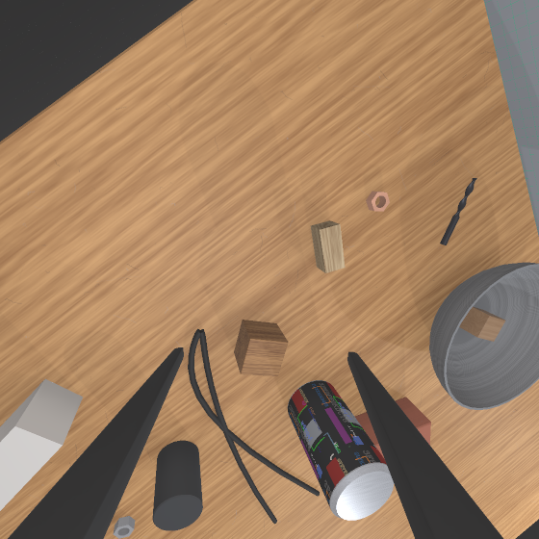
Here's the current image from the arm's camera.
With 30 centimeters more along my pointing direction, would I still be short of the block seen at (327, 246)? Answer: No
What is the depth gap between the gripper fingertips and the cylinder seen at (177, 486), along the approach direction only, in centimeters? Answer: About 10.8 centimeters
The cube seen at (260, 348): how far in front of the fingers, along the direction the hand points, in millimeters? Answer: About 146 millimeters
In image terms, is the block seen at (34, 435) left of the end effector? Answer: Yes
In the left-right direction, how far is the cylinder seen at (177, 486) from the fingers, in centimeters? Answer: Left 8.8 centimeters
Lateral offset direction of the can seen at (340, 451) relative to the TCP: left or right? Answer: Right
